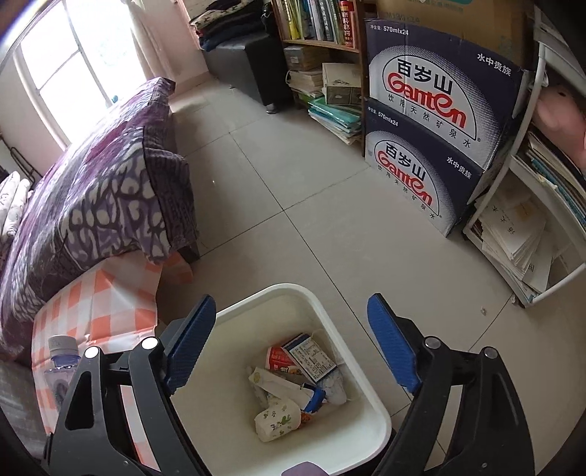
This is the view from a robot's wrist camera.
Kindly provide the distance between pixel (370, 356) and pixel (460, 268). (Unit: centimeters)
roughly 31.8 cm

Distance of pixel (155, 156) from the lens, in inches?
roughly 14.7 in

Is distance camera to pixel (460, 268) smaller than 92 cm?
yes

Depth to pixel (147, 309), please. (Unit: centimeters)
roughly 30.1 cm

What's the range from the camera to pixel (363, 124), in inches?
roughly 23.2 in

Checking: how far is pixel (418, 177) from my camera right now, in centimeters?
roughly 48.9 cm

